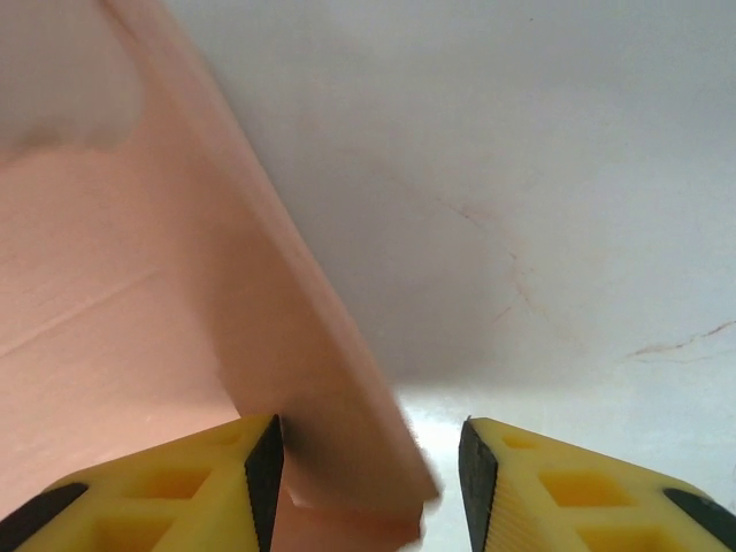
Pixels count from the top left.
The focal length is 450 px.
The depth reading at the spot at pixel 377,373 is 120mm.
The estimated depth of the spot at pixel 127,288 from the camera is 111mm.
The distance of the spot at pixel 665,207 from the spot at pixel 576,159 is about 28mm.
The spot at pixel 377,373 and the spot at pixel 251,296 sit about 38mm from each other.
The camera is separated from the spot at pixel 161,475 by 71mm.
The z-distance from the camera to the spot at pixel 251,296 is 111mm.
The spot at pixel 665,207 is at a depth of 118mm.
